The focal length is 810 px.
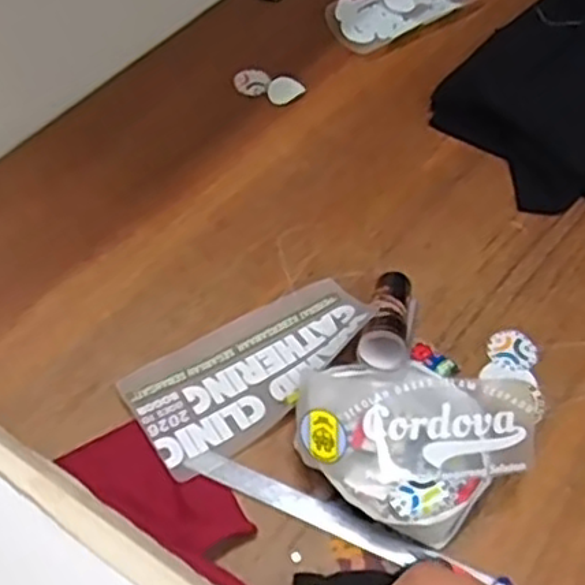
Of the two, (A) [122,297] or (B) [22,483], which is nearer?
(B) [22,483]

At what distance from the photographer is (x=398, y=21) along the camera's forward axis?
4.237ft

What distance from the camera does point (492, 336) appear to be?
3.054 ft

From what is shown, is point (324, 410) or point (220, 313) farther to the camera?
point (220, 313)

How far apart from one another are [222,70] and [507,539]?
2.569ft

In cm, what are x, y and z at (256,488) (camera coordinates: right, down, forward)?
(-3.6, 19.5, 80.9)

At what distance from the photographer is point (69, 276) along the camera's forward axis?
0.98m

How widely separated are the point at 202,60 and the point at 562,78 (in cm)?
53.9

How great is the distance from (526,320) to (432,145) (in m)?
0.29

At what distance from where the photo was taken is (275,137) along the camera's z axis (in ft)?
3.72

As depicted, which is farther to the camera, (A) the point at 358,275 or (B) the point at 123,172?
(B) the point at 123,172

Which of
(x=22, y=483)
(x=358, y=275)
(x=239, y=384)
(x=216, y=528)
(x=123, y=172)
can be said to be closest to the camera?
(x=22, y=483)

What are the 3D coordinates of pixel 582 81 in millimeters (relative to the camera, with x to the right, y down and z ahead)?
(425, -309, 1163)

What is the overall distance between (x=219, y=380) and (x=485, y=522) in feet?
1.03

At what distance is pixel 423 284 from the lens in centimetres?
98.3

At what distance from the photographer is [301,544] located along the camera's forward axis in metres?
0.78

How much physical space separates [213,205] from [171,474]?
0.38 m

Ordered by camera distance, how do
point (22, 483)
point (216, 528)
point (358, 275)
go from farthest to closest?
1. point (358, 275)
2. point (216, 528)
3. point (22, 483)

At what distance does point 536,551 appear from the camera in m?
0.78

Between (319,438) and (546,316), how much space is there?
0.33 meters

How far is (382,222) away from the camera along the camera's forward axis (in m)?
1.02

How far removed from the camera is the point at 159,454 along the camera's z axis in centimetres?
82.3

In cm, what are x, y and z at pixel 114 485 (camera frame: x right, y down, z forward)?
(-17.5, 19.0, 80.6)
